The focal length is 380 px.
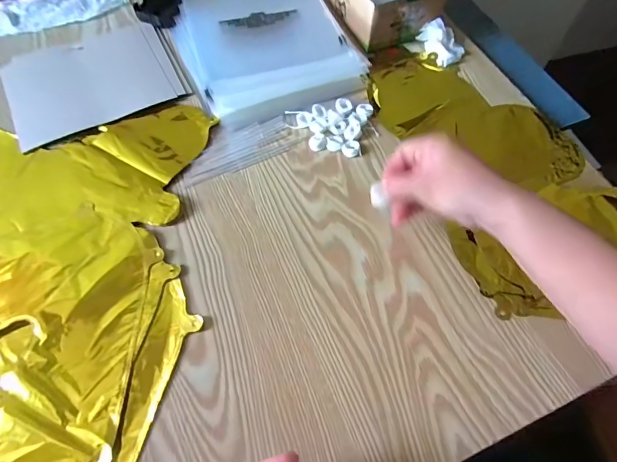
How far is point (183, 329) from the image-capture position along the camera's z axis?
367 mm

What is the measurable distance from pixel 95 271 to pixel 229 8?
431 millimetres

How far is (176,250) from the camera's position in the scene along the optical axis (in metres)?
0.41

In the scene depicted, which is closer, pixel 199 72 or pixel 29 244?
pixel 29 244

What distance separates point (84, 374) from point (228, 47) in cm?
44.4

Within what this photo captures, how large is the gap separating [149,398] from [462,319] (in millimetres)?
298

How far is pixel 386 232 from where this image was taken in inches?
16.33

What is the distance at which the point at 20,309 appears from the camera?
1.238ft

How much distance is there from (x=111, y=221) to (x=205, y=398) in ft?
0.72

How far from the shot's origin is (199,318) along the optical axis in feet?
1.22

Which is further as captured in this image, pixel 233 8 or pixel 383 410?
pixel 233 8

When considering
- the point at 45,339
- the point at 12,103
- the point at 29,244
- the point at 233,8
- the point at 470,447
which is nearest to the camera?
the point at 470,447

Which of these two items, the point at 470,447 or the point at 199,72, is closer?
the point at 470,447

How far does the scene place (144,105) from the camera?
1.702ft

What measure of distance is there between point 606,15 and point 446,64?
3.561 ft

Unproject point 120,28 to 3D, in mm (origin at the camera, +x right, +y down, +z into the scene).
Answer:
(-285, -309, 599)

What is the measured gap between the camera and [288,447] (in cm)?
31.8

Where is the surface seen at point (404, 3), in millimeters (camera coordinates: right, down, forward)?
(135, -315, 527)

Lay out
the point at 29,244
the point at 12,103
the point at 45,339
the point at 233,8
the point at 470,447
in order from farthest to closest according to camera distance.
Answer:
the point at 233,8 → the point at 12,103 → the point at 29,244 → the point at 45,339 → the point at 470,447

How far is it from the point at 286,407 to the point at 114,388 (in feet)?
0.50

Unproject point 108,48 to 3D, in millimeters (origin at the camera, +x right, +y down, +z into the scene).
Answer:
(-290, -266, 574)

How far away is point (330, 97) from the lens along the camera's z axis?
1.659 ft

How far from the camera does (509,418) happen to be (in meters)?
0.32
